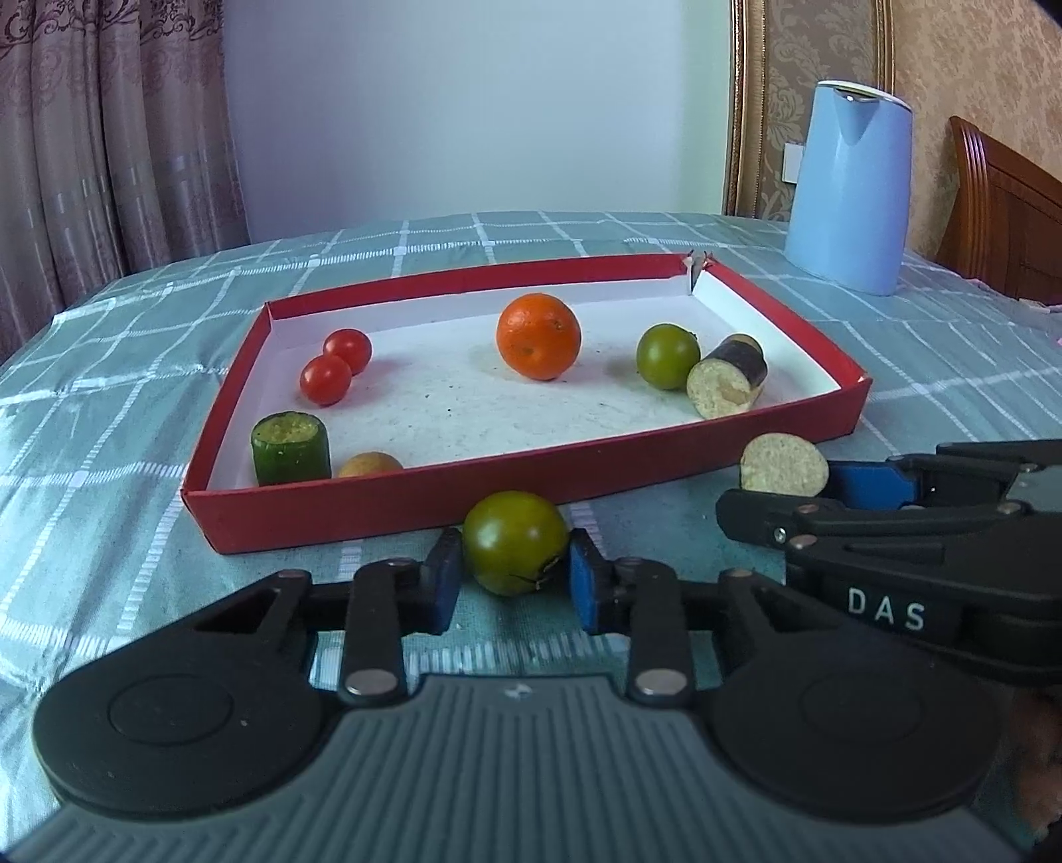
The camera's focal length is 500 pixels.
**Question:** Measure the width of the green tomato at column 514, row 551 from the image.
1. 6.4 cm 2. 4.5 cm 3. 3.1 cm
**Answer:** 3.

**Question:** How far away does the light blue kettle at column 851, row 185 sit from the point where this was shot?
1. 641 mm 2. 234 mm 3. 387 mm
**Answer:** 3.

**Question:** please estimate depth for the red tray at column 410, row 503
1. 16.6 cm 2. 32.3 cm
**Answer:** 1.

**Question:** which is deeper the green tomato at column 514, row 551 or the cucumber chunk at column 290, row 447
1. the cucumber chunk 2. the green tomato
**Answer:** 1.

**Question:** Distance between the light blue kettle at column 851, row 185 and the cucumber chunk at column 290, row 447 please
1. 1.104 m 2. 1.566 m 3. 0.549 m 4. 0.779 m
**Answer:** 3.

